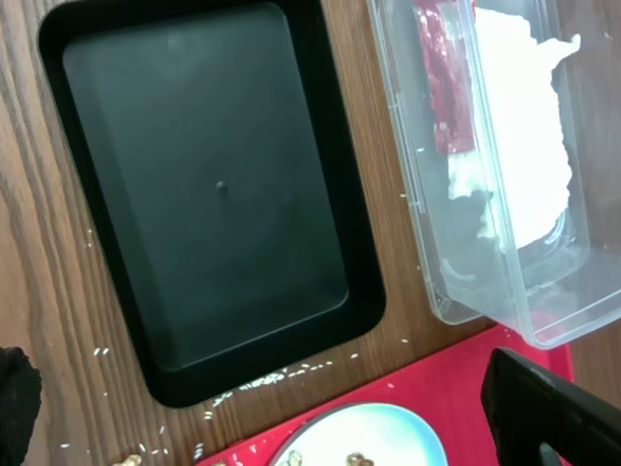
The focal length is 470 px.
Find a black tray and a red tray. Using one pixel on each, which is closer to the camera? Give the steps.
Black tray: at (191, 71), depth: about 33.9 cm
Red tray: at (434, 387), depth: about 42.6 cm
Comparison: 33.9 < 42.6
Closer: black tray
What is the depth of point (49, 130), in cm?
31.4
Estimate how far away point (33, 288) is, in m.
0.319
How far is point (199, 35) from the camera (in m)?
0.339
